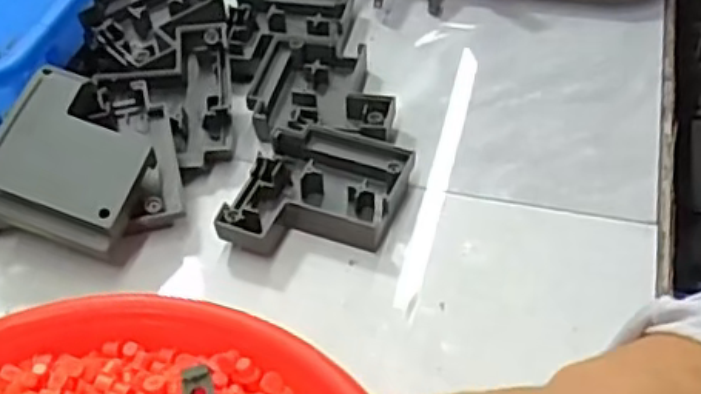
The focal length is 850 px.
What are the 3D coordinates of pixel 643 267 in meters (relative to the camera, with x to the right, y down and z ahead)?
(0.139, 0.033, 0.414)

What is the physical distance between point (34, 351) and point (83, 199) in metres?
0.077

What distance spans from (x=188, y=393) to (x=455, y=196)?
17.8cm

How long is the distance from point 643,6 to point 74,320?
40.2cm

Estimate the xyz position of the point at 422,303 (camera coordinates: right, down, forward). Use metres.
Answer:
(0.033, 0.050, 0.399)

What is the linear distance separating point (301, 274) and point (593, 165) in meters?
0.170

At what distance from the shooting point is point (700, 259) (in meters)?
0.721

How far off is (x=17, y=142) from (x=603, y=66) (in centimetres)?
33.6

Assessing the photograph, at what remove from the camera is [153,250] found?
1.405 ft

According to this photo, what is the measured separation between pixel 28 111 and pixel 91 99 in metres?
0.037

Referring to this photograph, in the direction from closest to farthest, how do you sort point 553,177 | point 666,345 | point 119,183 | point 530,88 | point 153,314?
point 666,345 → point 153,314 → point 119,183 → point 553,177 → point 530,88

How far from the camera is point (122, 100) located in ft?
1.522

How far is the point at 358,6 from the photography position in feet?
1.895

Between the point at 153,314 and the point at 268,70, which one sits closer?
the point at 153,314

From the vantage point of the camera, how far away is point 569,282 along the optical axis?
1.343 feet

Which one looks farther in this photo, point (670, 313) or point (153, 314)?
point (153, 314)

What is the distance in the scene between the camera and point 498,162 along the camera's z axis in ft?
1.525

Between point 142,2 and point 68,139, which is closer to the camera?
point 68,139

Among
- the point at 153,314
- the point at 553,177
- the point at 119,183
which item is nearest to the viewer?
the point at 153,314

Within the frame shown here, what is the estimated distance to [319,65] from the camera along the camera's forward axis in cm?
51.3

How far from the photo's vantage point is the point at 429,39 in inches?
21.78

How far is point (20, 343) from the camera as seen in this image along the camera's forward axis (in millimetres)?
359

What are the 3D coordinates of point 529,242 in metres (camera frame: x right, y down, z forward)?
(0.088, 0.022, 0.427)
